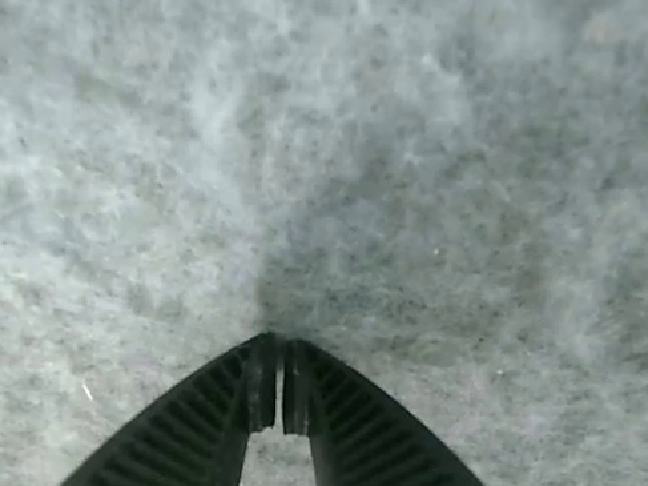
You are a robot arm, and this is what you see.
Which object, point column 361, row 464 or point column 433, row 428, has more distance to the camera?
Point column 433, row 428.
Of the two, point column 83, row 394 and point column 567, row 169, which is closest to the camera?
Point column 567, row 169.
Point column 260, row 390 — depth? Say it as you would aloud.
Eleven centimetres.
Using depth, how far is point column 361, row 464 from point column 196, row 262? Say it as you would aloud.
Five centimetres.
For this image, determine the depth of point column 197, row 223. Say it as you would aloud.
Eleven centimetres.
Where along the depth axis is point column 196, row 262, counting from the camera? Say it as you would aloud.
Eleven centimetres.
